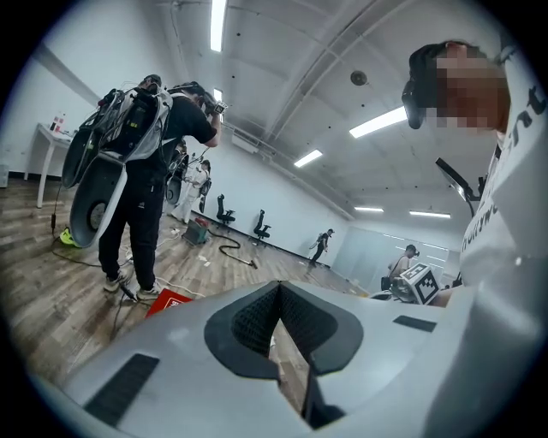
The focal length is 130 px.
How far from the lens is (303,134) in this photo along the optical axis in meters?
3.406

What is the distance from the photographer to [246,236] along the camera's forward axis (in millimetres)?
4598

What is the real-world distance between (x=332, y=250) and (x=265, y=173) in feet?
15.462

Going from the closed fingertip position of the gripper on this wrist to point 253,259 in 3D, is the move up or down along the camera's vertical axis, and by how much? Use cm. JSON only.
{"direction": "down", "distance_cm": 85.5}

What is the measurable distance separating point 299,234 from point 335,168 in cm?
294.6

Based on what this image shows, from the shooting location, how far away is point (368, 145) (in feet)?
8.735

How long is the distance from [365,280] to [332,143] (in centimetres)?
493.1

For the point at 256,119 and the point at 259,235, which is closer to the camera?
the point at 256,119

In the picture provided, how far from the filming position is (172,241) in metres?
1.651

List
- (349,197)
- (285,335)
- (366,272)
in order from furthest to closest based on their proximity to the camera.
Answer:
1. (349,197)
2. (366,272)
3. (285,335)

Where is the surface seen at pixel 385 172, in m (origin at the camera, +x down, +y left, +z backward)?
(-1.412, -3.303, -3.163)

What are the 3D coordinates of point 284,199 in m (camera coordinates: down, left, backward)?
(-0.731, -0.285, -4.995)

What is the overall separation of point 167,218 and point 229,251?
1.565 m

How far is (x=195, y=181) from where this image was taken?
8.385 ft

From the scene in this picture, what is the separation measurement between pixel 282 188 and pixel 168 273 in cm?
446.0

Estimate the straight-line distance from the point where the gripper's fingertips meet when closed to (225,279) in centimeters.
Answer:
174.7

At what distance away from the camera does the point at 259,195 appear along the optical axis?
4655 mm

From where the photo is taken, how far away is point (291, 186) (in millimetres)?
5042

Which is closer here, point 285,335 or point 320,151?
point 285,335

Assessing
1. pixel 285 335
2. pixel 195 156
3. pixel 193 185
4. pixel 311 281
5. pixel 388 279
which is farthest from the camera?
pixel 195 156

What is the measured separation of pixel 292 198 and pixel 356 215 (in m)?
3.390

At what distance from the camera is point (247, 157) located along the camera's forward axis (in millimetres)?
4373

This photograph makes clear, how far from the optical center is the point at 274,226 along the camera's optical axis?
495.9 cm

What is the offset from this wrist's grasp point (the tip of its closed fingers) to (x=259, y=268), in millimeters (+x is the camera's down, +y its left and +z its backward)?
(926, 351, -2333)

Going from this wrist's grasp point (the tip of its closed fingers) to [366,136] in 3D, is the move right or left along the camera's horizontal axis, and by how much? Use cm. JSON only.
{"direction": "right", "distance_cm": 213.1}

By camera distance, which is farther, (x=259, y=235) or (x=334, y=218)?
(x=334, y=218)

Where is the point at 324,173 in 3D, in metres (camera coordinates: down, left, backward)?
(-1.847, -1.898, -4.958)
